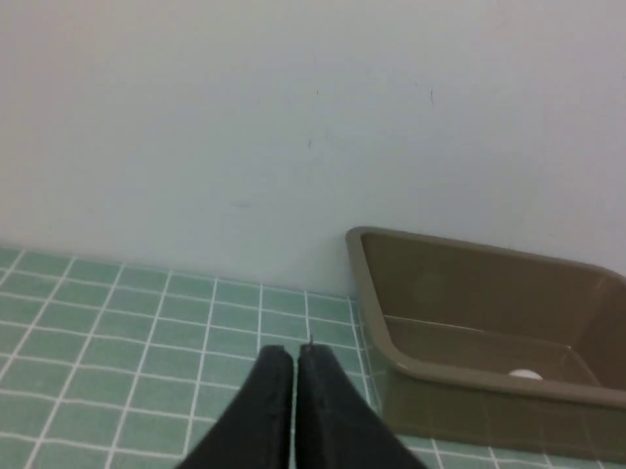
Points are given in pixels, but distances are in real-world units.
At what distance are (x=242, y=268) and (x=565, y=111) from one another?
1.114ft

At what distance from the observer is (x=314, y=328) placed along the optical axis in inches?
22.25

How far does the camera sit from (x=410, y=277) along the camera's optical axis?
23.77 inches

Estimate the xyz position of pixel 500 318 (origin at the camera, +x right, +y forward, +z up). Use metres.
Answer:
(0.198, 0.633, -0.089)

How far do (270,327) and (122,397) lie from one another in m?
0.16

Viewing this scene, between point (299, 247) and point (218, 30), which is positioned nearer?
point (218, 30)

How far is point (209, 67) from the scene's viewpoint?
1.643 ft

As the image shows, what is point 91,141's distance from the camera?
1.714ft

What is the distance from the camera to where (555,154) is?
572 mm

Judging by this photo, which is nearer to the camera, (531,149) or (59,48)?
(59,48)

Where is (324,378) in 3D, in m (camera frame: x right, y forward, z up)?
(0.002, 0.098, -0.024)

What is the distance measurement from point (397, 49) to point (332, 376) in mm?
452

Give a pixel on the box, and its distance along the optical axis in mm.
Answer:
(517, 352), 619 mm

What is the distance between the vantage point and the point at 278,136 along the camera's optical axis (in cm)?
53.7

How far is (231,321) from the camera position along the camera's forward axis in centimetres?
54.2

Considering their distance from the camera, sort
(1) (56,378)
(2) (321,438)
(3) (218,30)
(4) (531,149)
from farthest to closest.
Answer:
(4) (531,149) → (3) (218,30) → (1) (56,378) → (2) (321,438)

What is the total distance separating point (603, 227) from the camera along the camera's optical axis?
2.029 feet

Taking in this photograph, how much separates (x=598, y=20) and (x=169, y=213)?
0.41m
